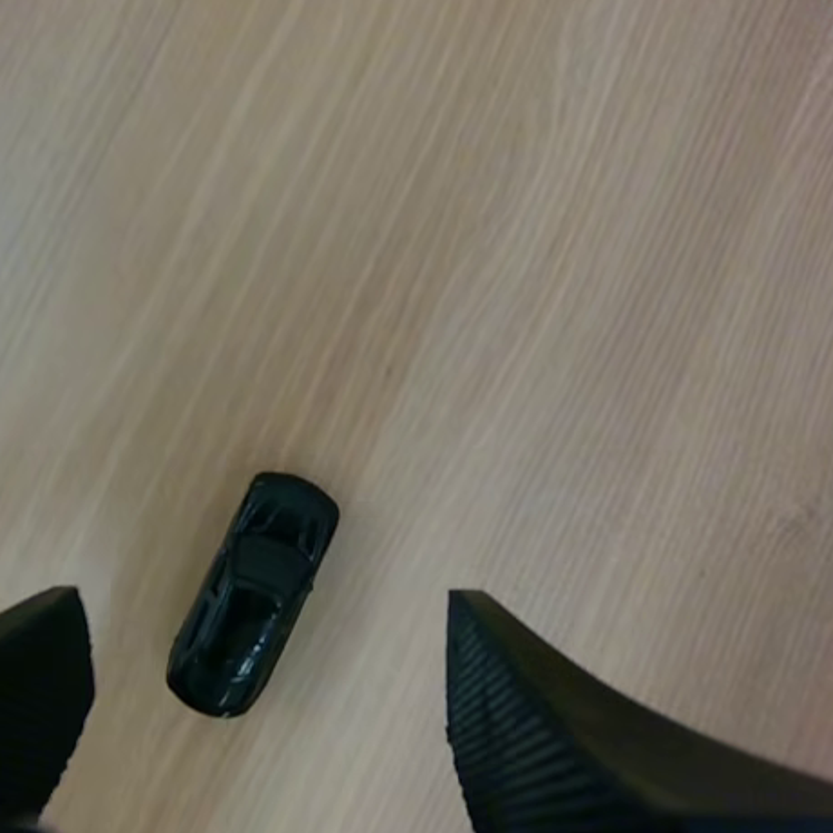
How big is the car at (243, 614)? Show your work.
Physical size ≈ 6.7 cm
Edges: (198, 708), (307, 482)
Size in the image = √((307 − 198)² + (708 − 482)²) = 251 px
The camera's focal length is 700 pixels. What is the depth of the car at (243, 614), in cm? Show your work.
Depth = focal length × physical size / size in the image = 700 × 6.7 / 251 = 18.7 cm
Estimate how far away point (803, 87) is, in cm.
22.7
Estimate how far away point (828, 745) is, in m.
0.234
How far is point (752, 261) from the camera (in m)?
0.227
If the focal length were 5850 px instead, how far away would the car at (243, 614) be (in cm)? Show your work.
Depth = focal length × physical size / size in the image = 5850 × 6.7 / 251 = 156.2 cm
